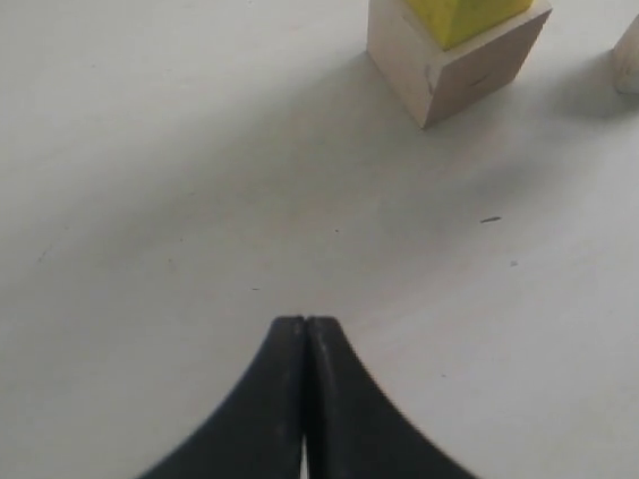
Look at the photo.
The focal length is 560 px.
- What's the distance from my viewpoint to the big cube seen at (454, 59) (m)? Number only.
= 0.325
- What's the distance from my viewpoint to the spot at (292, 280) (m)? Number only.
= 0.370
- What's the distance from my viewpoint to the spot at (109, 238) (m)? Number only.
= 0.383
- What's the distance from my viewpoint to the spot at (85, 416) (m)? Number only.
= 0.351
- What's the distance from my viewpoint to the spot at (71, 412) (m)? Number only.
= 0.352
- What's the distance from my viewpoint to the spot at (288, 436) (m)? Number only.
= 0.075
